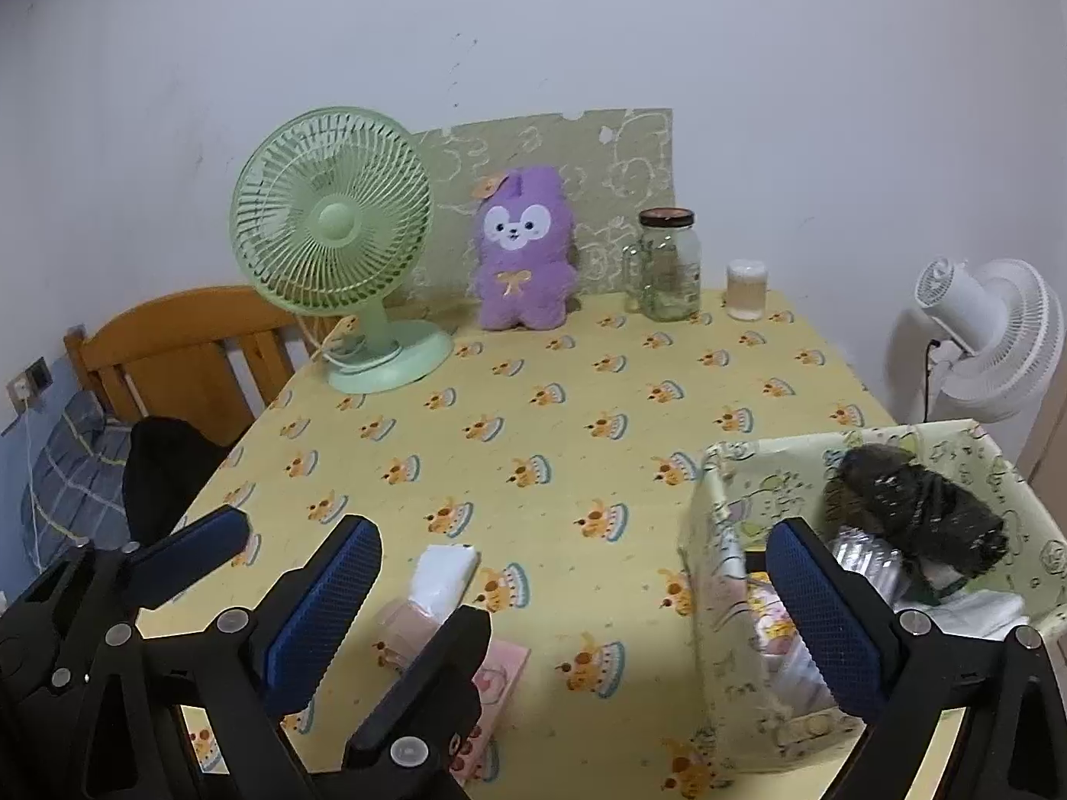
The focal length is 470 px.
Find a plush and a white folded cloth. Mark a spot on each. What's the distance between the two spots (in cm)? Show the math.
Plush: pixel (523, 252), depth ≈ 57.5 cm
White folded cloth: pixel (443, 569), depth ≈ 28.0 cm
Difference in the image plane ≈ 28.9 cm
Depth difference = 57.5 − 28.0 = 29.5 cm
Total distance = √(difference in the image plane² + depth difference²) = √(28.9² + 29.5²) = 41.3 cm
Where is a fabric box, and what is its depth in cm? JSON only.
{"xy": [722, 534], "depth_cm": 18.6}
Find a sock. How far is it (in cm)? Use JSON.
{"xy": [405, 626], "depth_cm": 23.6}
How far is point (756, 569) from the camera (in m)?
0.240
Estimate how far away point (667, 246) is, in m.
0.557
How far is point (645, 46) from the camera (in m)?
0.516
